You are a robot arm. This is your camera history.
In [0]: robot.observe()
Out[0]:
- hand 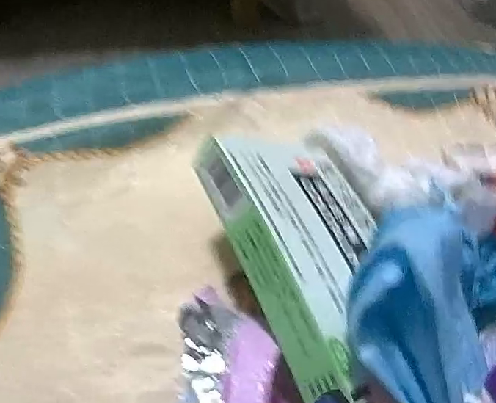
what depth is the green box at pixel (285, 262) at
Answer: About 15 centimeters
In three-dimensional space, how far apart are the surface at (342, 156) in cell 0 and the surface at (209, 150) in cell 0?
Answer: About 7 centimeters
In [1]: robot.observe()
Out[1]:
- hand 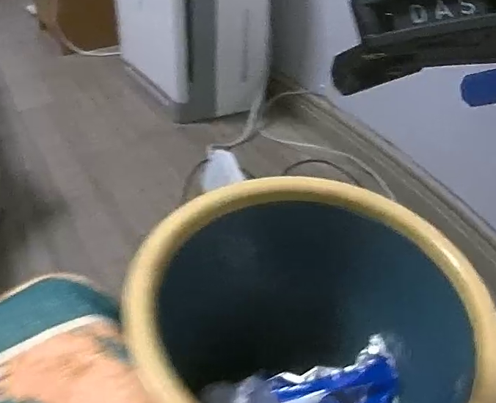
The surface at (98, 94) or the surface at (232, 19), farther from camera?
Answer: The surface at (98, 94)
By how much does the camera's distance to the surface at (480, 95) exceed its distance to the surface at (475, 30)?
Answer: About 11 centimeters
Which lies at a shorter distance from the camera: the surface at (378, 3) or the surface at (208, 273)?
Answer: The surface at (378, 3)
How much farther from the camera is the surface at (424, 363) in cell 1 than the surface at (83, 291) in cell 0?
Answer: 16 centimeters
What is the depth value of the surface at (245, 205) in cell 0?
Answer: About 17 centimeters
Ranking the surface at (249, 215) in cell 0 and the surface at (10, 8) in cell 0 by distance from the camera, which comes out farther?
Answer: The surface at (10, 8) in cell 0
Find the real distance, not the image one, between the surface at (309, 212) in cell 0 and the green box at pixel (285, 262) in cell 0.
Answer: About 3 centimeters
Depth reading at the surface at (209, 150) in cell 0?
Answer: About 18 centimeters
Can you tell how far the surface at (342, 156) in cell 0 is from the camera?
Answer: About 21 centimeters
